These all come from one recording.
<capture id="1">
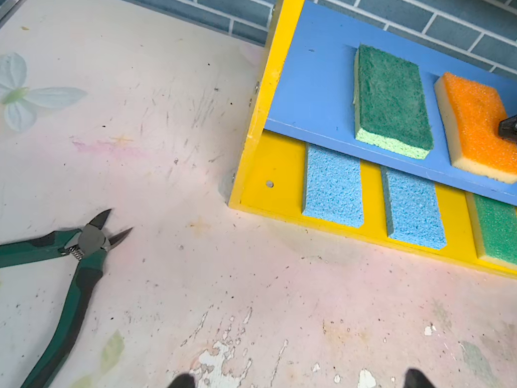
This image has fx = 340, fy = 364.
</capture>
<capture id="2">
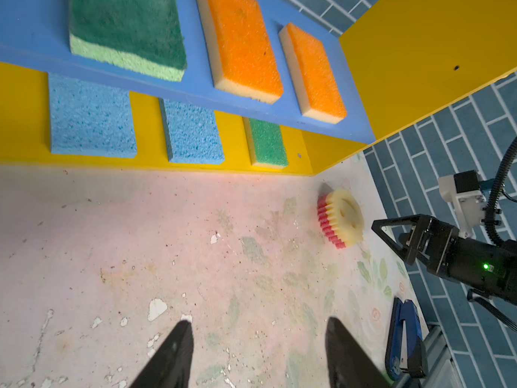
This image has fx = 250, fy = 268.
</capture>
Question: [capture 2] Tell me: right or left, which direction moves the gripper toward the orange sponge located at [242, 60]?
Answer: left

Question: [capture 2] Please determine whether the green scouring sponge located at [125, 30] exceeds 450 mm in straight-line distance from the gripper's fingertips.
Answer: no

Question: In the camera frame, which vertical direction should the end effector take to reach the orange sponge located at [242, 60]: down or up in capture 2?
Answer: up

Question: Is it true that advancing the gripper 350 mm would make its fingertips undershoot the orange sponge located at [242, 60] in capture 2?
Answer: no

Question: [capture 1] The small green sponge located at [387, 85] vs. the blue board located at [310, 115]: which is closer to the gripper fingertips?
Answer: the blue board

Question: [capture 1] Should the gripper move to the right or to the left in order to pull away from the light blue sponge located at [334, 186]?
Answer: left

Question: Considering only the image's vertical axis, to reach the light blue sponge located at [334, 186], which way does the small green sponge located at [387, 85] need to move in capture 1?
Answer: down

